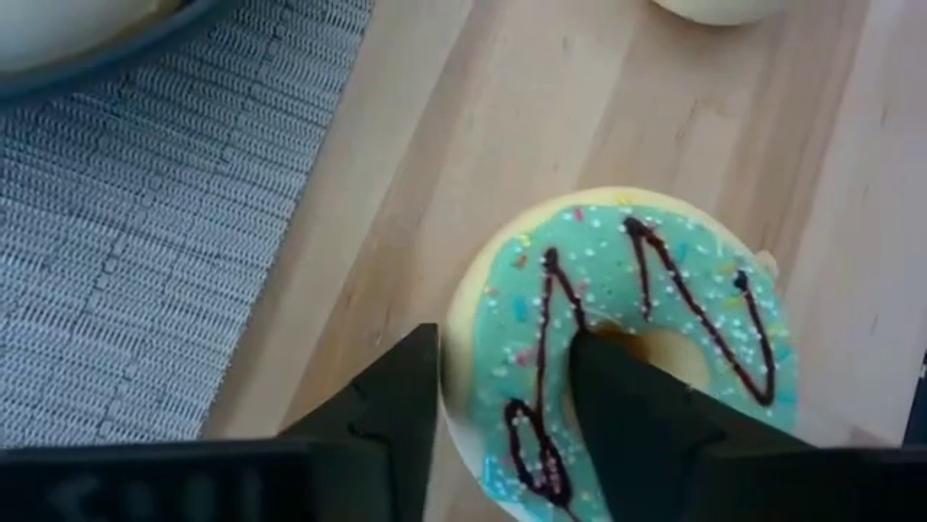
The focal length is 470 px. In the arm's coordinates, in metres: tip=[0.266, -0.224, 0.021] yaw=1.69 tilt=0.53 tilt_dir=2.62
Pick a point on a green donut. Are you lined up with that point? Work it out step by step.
Green donut: pixel (638, 319)
Spot straight below the gripper: (511, 347)
Offset right in the picture ~ 0.019 m
Offset up in the picture ~ 0.007 m
Picture right, in the arm's axes = (cos(yaw), sin(yaw)) = (cos(1.69), sin(1.69)) = (-0.119, 0.993)
Picture up, in the arm's axes = (-sin(yaw), cos(yaw)) = (-0.993, -0.119)
Move = offset right * picture right + offset up * picture up = 0.019 * (-0.119, 0.993) + 0.007 * (-0.993, -0.119) = (-0.009, 0.018) m
Target = tip + move = (0.266, -0.224) + (-0.009, 0.018) = (0.257, -0.206) m
Distance to move = sqrt((-0.009)**2 + 0.018**2) = 0.02012 m
Lined up (within 0.02 m)? 0.02012 >= 0.02, so no
